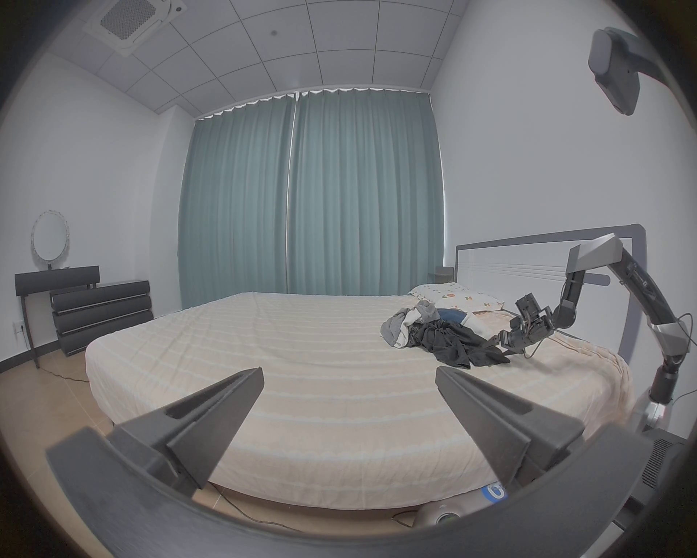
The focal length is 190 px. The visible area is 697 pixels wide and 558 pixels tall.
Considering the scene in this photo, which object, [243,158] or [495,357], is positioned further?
[243,158]

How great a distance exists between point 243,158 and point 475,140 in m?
2.422

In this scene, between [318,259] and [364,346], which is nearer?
[364,346]

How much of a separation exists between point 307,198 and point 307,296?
1055 mm

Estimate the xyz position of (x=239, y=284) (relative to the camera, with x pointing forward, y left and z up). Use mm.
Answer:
(2033, 1263, -70)

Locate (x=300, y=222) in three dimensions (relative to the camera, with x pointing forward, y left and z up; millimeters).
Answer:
(1936, 506, 602)

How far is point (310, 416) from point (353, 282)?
1674 mm

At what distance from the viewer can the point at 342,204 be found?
6.235 feet

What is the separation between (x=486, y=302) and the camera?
1.003m

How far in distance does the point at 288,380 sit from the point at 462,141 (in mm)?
2075

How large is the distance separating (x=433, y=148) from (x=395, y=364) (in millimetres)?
2313

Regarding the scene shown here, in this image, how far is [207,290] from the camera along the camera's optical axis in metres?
2.061

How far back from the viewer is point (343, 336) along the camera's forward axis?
754 millimetres

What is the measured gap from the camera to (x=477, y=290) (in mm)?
1232

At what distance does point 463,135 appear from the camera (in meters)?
1.253

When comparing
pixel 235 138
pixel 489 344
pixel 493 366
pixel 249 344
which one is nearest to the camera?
pixel 493 366

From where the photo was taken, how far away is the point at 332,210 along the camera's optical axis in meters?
1.911

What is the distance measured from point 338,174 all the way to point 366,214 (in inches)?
21.00

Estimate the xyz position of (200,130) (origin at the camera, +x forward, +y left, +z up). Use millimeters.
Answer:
(1832, 2120, 2131)

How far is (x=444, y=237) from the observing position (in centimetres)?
187.3

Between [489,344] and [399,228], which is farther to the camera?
[399,228]

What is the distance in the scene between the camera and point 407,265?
77.06 inches

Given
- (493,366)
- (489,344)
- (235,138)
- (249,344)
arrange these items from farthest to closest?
(235,138) > (249,344) > (489,344) > (493,366)
